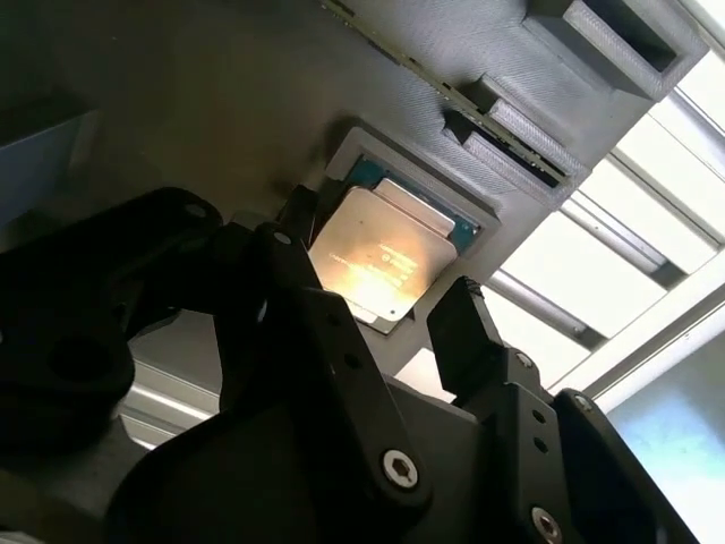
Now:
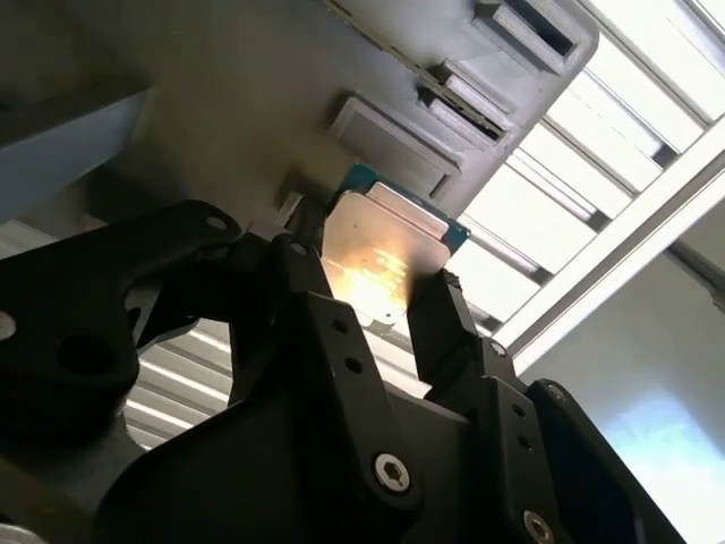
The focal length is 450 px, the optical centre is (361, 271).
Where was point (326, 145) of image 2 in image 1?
[322, 187]
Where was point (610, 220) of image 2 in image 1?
[685, 275]
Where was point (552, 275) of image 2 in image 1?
[606, 339]
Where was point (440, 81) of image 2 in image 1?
[479, 107]
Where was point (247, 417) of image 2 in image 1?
on the gripper
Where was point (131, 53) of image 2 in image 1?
[57, 68]
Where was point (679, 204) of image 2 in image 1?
out of view
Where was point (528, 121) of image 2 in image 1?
[592, 157]
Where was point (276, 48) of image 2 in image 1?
[252, 60]
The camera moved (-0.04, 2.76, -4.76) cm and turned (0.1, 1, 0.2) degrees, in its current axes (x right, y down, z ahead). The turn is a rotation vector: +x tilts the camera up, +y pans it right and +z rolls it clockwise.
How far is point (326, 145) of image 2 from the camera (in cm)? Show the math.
Match in image 1: (322, 187)
Lens distortion: small
Without the rotation = (322, 187) rotated by (-0.1, -1, -0.2) degrees = (314, 188)
Shift in y = 188 - 145 = 43 px
Pixels from centre = 188 - 271 = -83 px
Depth = (focal length * move down - pixels from centre * move ahead) / shift = (450 * 2.76 - (-83) * (-4.76)) / 43 = (1242 - 395.08) / 43 = 846.92 / 43 = 19.7 cm
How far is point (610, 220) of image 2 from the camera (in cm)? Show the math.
Match in image 1: (685, 275)
Lens distortion: small
Without the rotation = (685, 275) rotated by (-0.1, -1, -0.2) degrees = (673, 275)
Shift in x = 673 - 610 = 63 px
Pixels from centre = 673 - 361 = 312 px
Depth = (focal length * move right - pixels from centre * move ahead) / shift = (450 * (-0.04) - 312 * (-4.76)) / 63 = (-18 - (-1485.12)) / 63 = 1467.12 / 63 = 23.3 cm
